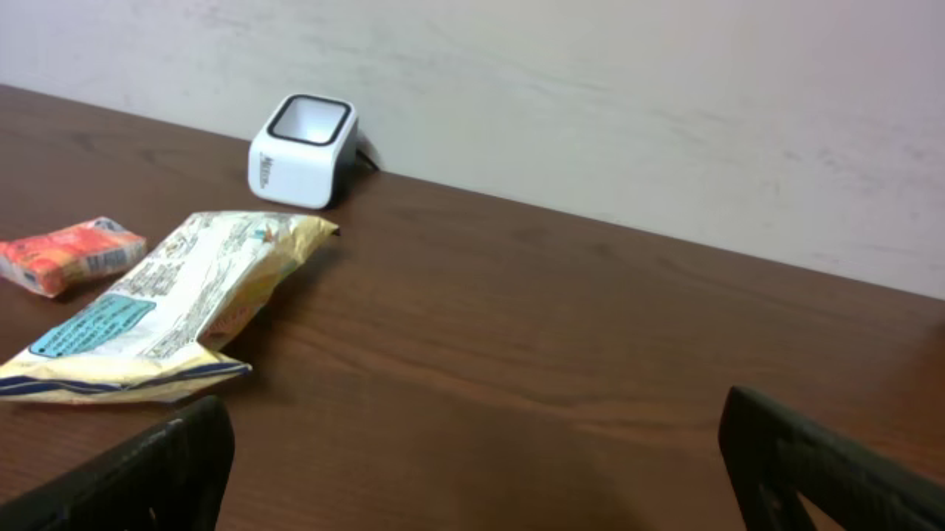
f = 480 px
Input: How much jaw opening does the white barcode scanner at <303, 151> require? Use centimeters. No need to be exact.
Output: 11 centimeters wide.
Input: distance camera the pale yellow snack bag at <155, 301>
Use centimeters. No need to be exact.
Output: 30 centimeters.
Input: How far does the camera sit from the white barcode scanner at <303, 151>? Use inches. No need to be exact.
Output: Around 19 inches.
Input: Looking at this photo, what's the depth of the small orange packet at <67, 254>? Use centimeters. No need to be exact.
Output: Close to 32 centimeters.
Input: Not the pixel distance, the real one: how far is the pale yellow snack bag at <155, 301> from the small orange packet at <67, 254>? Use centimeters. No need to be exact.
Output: 9 centimeters
